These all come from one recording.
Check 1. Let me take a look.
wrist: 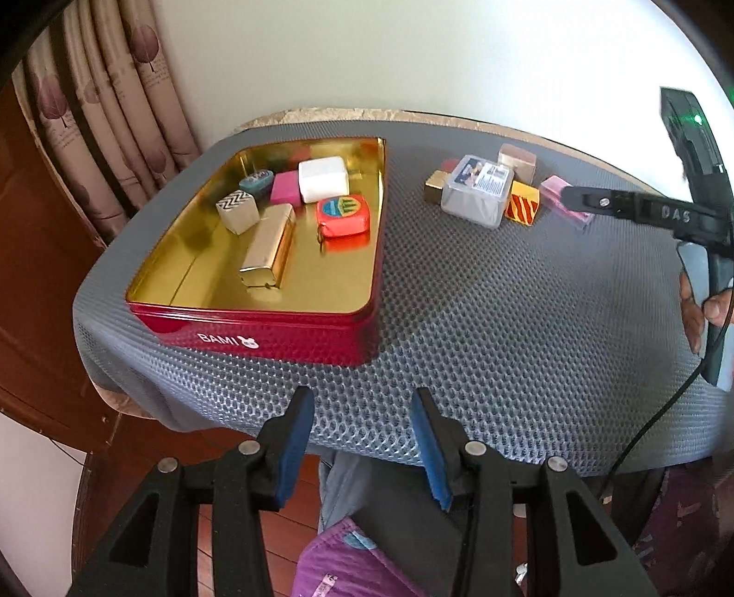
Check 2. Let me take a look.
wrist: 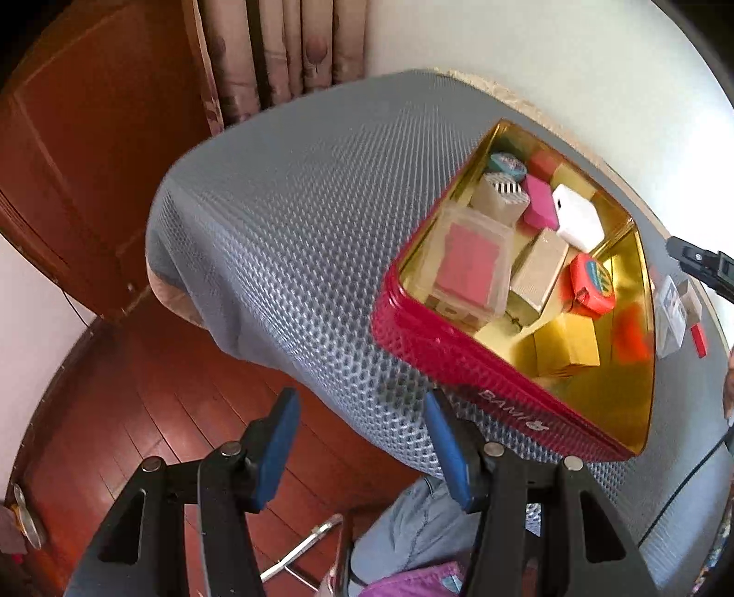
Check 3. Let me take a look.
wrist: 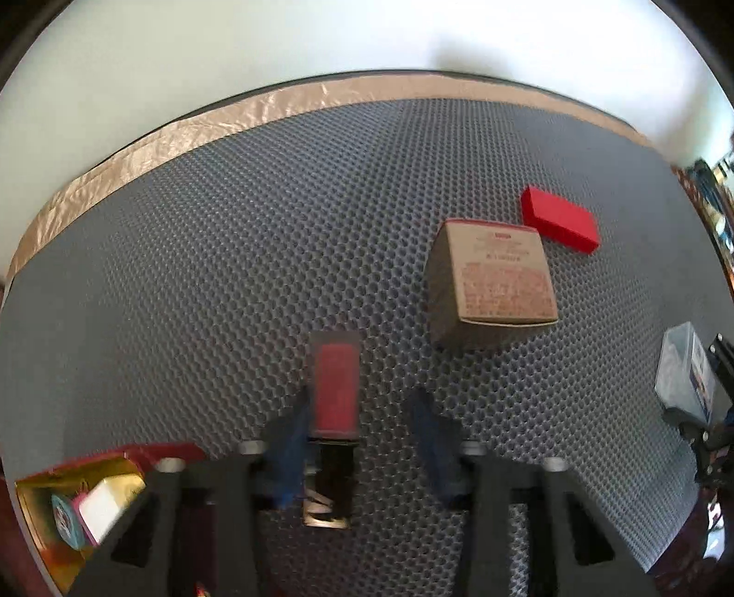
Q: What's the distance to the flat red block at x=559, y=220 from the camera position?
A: It's 158 mm away.
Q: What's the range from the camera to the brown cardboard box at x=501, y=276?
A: Approximately 102 mm.
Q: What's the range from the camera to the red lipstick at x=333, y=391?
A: Depth: 111 mm.
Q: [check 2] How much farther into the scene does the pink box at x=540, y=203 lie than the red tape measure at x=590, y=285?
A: Around 37 mm deeper.
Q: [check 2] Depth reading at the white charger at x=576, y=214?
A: About 195 mm.
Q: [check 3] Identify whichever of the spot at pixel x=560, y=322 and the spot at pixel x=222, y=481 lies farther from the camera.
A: The spot at pixel x=560, y=322 is the farther one.
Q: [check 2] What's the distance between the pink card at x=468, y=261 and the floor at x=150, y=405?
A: About 921 mm.
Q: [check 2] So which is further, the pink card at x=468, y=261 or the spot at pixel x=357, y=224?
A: The spot at pixel x=357, y=224 is deeper.
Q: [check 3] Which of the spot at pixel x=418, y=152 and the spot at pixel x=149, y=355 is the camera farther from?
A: The spot at pixel x=418, y=152 is more distant.
